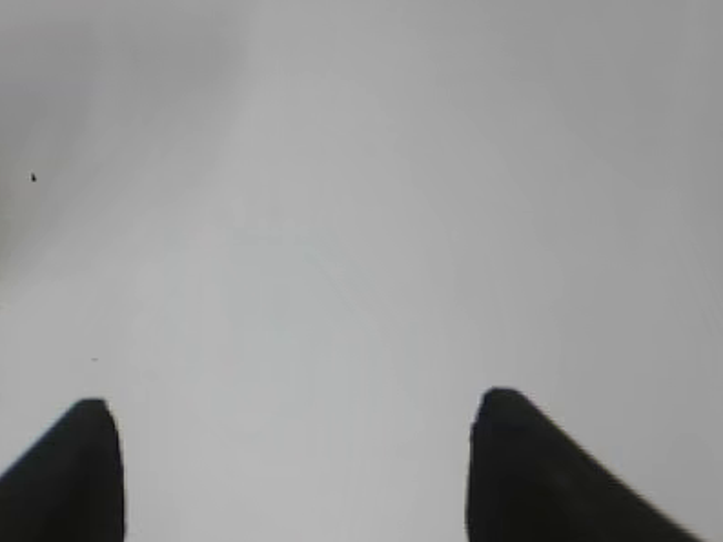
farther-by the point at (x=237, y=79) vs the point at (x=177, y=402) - 113 mm
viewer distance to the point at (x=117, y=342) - 378 mm
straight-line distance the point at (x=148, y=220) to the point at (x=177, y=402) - 100 mm
